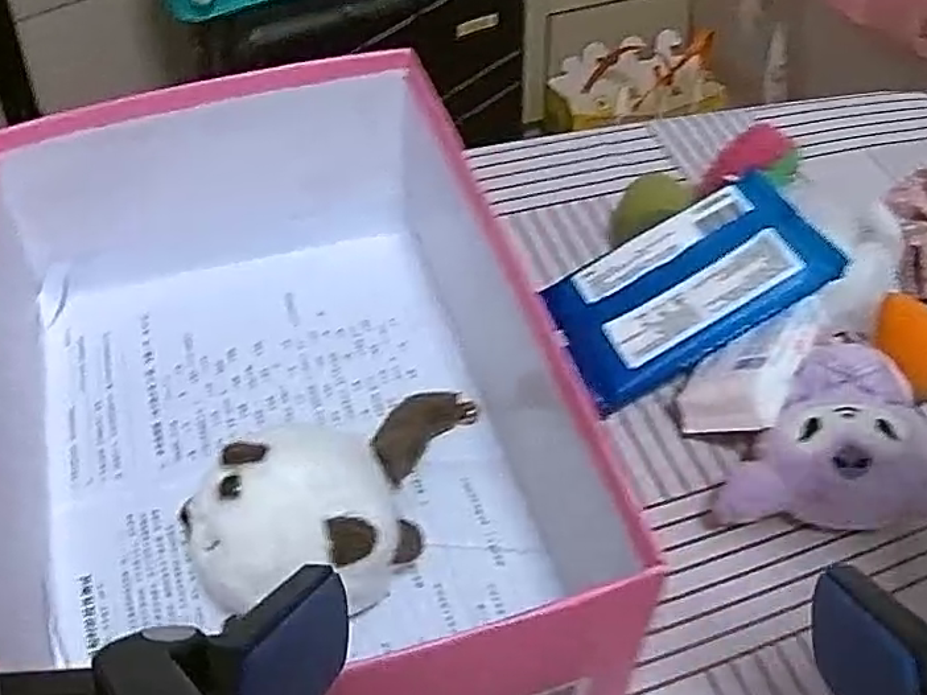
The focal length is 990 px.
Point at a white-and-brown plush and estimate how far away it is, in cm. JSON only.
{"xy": [296, 523], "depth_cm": 30.8}
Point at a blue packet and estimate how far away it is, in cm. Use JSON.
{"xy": [692, 292], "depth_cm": 44.7}
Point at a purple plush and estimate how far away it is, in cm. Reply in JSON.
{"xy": [837, 457], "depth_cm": 38.5}
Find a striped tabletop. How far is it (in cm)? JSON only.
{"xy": [740, 604], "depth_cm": 37.6}
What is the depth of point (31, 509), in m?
0.348
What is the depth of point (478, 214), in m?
0.371
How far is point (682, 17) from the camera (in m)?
1.448
